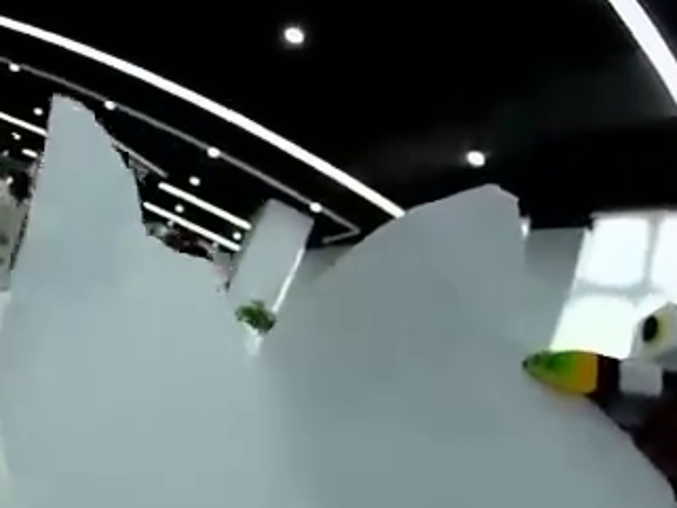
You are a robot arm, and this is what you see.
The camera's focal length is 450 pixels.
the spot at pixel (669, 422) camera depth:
0.24 meters.
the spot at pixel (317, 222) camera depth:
6.72 meters.
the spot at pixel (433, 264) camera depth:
0.24 meters.
